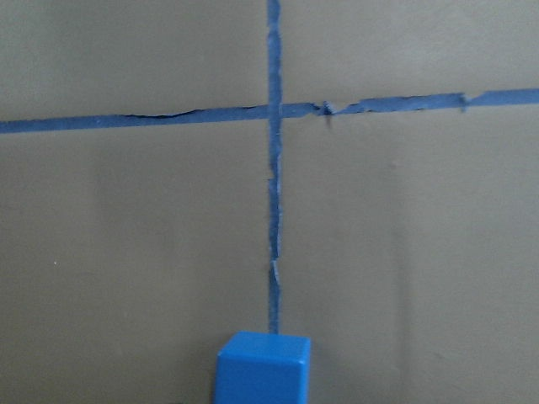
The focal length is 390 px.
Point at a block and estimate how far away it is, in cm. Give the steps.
Pixel: (263, 368)
Edge pixels: (217, 367), (309, 371)
Size in pixels = sqrt((309 - 217)**2 + (371 - 367)**2) = 92 px
True size ~ 5.2 cm
Depth = focal length * true size / size in pixels = 390 * 5.2 / 92 = 22.0 cm
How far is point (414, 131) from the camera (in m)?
0.26
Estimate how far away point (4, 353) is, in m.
0.30
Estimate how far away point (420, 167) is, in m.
0.26
